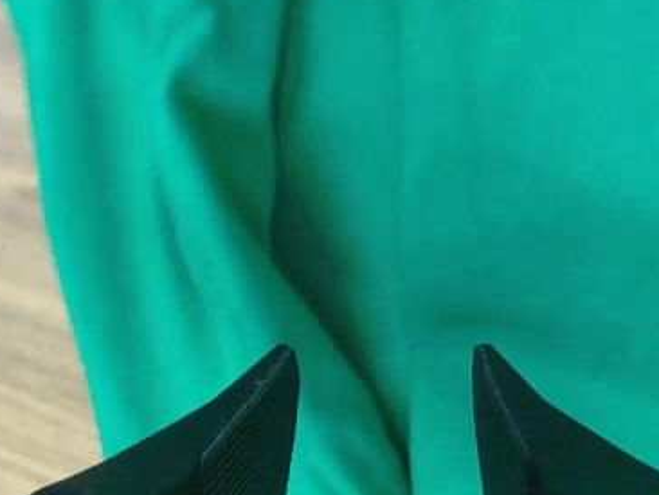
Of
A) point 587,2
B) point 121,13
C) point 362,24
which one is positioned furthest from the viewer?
point 121,13

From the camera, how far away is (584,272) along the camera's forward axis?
0.522 feet

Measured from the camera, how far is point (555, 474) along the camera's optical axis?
0.255 ft

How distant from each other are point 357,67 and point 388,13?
14 mm

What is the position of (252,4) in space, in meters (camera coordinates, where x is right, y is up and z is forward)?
(-0.016, 0.053, 0.159)

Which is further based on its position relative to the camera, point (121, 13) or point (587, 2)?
point (121, 13)

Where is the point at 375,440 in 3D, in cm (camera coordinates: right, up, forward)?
(1.3, -5.2, 18.9)

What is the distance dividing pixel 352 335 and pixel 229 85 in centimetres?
7.3

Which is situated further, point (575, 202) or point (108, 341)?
point (108, 341)

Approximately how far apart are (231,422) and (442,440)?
104mm

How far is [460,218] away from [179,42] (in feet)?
0.245

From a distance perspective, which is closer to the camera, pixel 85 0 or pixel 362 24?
pixel 362 24

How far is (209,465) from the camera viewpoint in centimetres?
8.8

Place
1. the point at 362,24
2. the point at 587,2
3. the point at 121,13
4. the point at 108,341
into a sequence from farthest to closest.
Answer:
the point at 108,341
the point at 121,13
the point at 362,24
the point at 587,2

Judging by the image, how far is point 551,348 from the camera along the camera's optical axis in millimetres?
169

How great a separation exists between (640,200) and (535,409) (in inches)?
2.70

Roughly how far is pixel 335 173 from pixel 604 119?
65 mm

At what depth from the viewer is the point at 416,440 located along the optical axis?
19.5 cm

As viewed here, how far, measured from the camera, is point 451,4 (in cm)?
15.1

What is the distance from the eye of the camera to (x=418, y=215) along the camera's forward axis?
172 mm

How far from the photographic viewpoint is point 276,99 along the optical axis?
0.175 meters

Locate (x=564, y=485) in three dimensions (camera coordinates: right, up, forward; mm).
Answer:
(25, -26, 74)

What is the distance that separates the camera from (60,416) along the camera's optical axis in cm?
26.2
